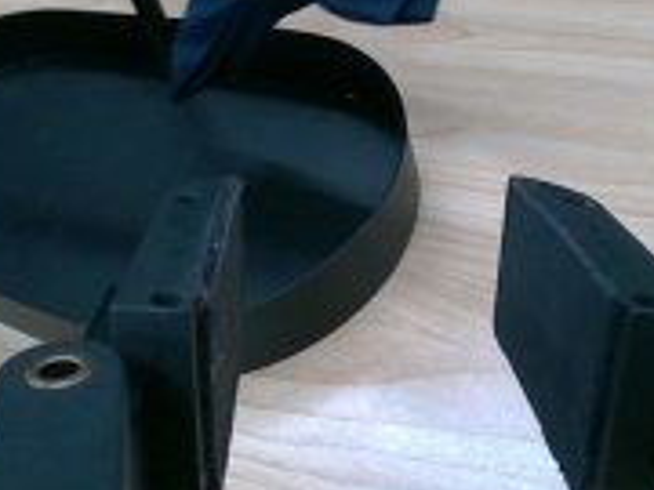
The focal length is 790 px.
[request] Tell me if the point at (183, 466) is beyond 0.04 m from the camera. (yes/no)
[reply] Yes.
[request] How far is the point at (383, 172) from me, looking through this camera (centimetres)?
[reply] The point at (383, 172) sits about 29.9 cm away.
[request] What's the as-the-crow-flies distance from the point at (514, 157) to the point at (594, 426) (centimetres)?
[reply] The distance is about 22.4 cm.
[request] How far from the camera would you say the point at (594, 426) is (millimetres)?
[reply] Depth: 79 mm.
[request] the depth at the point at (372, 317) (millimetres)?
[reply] 259 mm or so.
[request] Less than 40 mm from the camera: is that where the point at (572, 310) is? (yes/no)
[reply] No.
